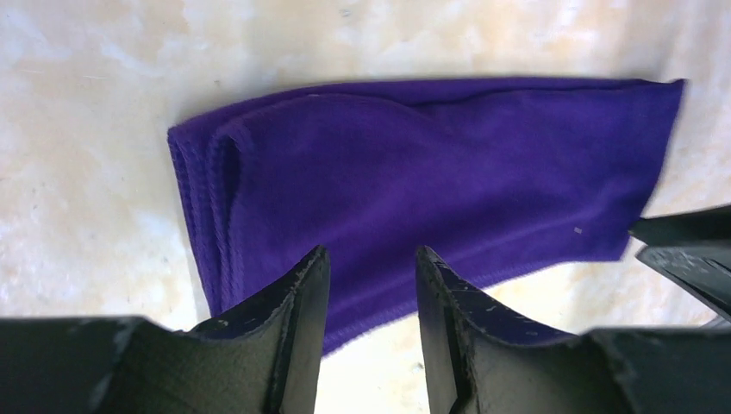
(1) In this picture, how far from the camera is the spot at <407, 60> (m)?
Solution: 0.184 m
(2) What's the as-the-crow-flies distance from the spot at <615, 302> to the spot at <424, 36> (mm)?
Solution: 366 mm
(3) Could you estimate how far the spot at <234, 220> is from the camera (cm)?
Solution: 15.6 cm
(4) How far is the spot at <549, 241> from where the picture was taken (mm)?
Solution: 274 mm
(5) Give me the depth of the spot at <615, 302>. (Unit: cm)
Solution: 39.4 cm
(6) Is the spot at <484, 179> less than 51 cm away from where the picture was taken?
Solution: yep
